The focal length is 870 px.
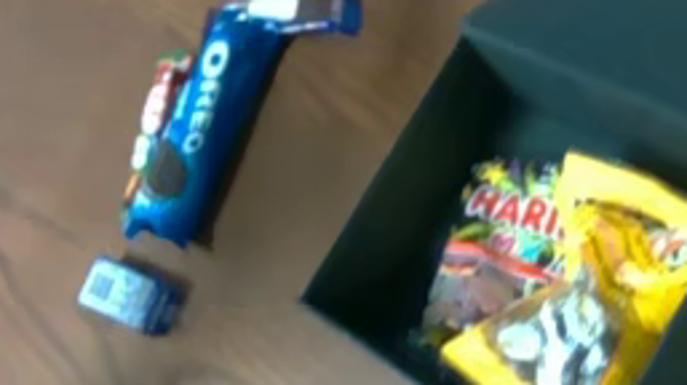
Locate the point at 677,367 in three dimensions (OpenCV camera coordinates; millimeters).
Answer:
(162, 85, 398)

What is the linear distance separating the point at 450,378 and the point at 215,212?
259mm

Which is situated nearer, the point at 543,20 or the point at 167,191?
the point at 543,20

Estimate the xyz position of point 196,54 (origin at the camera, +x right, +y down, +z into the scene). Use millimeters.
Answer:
(-106, -103, 699)

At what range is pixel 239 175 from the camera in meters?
0.672

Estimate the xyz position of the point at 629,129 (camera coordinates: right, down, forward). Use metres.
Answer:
(0.155, -0.035, 0.457)

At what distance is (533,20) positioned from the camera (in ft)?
1.591

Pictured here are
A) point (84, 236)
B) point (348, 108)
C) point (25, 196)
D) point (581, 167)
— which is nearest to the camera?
point (581, 167)

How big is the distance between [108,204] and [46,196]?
7.6cm

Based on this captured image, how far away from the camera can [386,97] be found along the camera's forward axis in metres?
0.622

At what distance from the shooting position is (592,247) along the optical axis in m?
0.424

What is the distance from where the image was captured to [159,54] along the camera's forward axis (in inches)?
30.42

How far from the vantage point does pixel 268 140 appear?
26.36 inches

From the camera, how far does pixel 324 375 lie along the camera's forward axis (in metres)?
0.568

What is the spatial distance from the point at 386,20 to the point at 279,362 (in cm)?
25.7

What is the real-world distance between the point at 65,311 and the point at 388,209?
0.331 m

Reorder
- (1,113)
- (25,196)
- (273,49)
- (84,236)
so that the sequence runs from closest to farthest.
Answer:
(273,49)
(84,236)
(25,196)
(1,113)

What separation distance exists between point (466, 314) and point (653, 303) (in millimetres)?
119

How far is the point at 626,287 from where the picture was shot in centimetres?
41.9

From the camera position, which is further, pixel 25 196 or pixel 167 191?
pixel 25 196

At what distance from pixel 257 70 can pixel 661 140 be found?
0.336 m

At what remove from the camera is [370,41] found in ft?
2.132

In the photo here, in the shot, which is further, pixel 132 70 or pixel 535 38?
pixel 132 70
